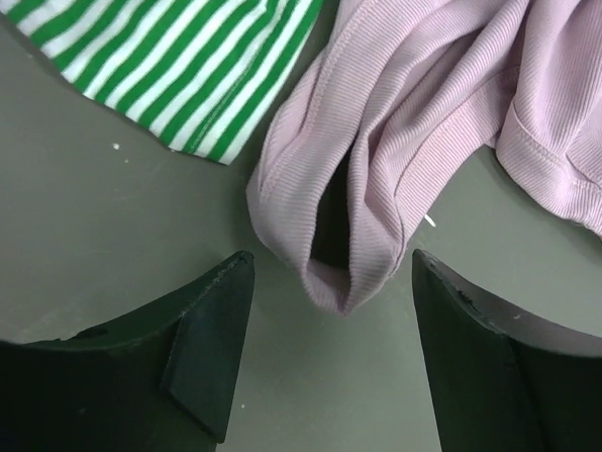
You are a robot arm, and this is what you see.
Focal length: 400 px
Prompt: Measure the sideways offset of the ribbed pink cloth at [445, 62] from the jaws.
Response: Roughly 2.1 in to the right for the ribbed pink cloth.

Prompt: Ignoring left-right and up-down, how far ahead of the fingers along the gripper's axis is the ribbed pink cloth?
Response: 3.5 in forward.

